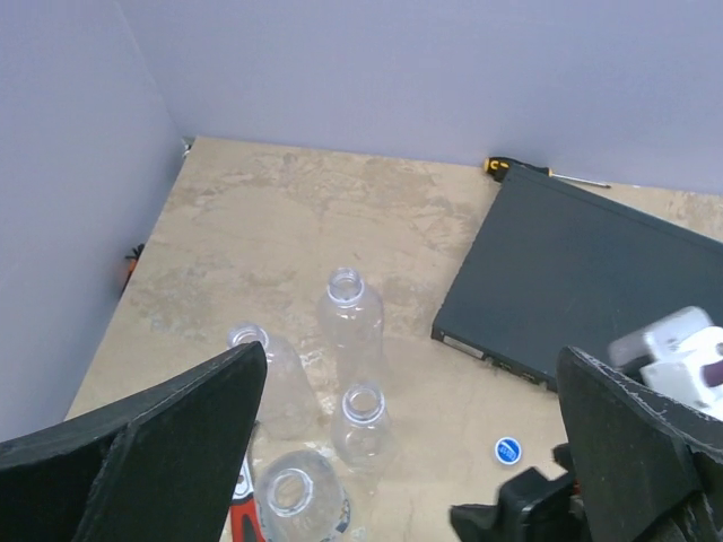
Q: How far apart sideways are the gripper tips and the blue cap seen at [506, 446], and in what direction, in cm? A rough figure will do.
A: 9 centimetres right
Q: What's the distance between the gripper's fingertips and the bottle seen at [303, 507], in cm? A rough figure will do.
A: 26 centimetres
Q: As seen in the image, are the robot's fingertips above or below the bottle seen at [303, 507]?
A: above
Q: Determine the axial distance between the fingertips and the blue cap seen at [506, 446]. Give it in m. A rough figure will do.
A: 0.14 metres
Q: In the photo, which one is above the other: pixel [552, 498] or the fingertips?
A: the fingertips
